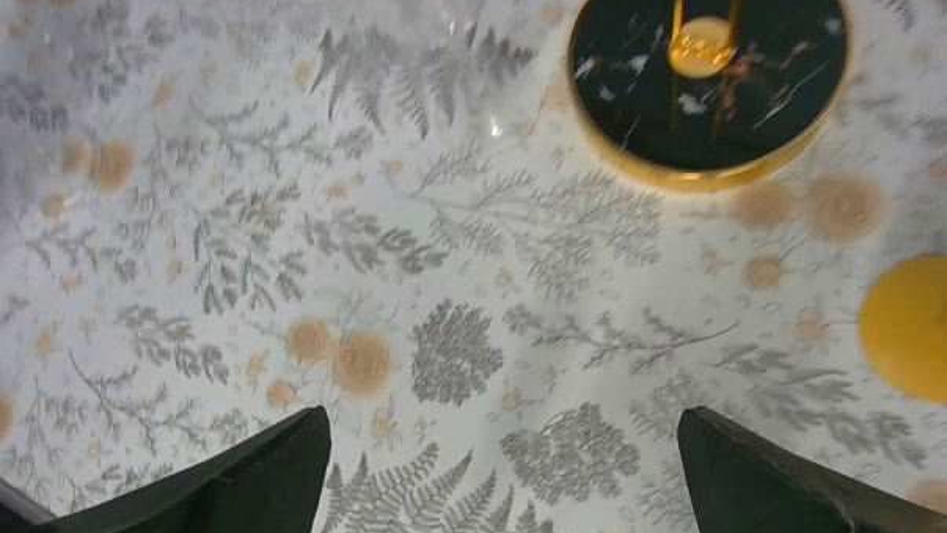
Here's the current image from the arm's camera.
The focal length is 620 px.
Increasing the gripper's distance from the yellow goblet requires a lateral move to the left.
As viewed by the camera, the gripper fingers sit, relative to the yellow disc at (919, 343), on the left.
